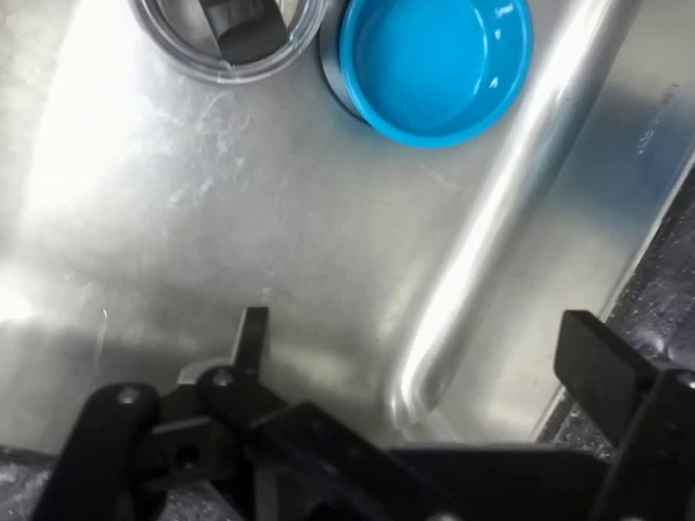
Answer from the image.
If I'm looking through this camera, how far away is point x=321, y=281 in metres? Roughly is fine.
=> It's about 0.39 metres away.
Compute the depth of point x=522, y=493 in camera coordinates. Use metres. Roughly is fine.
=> Close to 0.09 metres.
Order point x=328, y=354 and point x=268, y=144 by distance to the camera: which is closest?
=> It looks like point x=268, y=144 is nearer.
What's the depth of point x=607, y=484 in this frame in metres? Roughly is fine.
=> It's 0.08 metres away.
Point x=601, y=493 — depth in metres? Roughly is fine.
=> About 0.08 metres from the camera.
